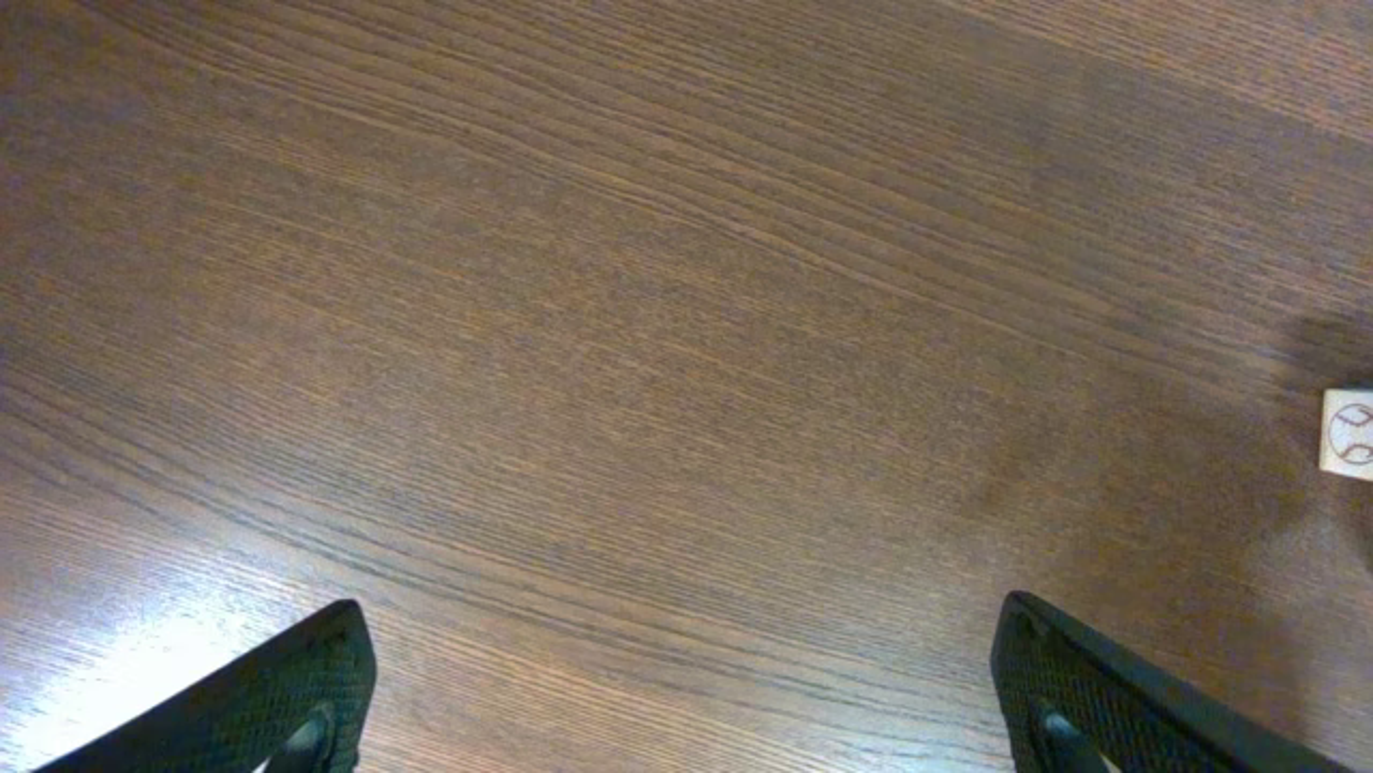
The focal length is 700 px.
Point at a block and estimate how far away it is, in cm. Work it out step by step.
Location: (1341, 430)
Edge pixels: (1346, 389), (1346, 475)
Apparent size = 475 - 389 = 86 px
Actual size ≈ 3.1 cm
Distance = focal length × actual size / apparent size = 700 × 3.1 / 86 = 25.2 cm
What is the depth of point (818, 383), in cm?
26.2
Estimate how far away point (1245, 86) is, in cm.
25.4
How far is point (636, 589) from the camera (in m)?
0.268
